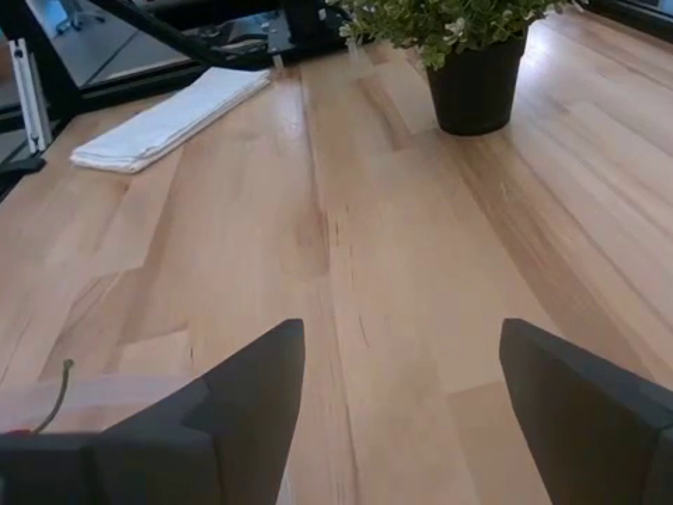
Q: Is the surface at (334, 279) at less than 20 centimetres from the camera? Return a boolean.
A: false
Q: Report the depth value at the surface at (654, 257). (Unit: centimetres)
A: 24.6 centimetres
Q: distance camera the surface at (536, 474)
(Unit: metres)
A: 0.179 metres
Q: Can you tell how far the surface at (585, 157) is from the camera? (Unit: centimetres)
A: 33.4 centimetres
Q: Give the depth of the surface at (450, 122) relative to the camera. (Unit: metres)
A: 0.398 metres
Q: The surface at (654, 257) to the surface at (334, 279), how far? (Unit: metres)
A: 0.189 metres
